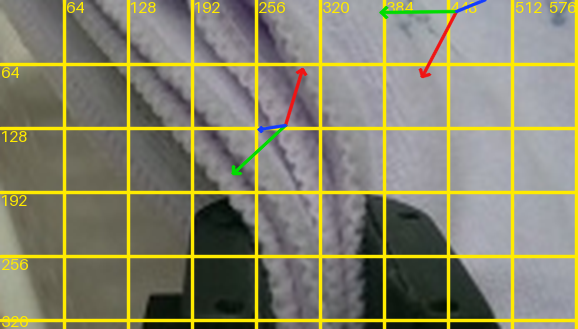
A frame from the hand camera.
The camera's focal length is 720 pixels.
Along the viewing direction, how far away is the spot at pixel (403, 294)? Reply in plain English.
Close to 79 millimetres.
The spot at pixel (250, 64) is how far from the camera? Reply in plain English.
Somewhere near 104 millimetres.
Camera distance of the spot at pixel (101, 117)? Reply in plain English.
114 millimetres.
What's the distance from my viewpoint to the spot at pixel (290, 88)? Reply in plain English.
It's about 104 millimetres away.
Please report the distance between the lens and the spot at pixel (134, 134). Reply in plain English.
110 millimetres or so.
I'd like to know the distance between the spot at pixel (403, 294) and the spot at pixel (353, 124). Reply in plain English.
It's about 31 millimetres.
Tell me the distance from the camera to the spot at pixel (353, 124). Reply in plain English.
I'd estimate 103 millimetres.
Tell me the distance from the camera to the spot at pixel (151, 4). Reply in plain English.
The camera is 111 millimetres from the spot at pixel (151, 4).
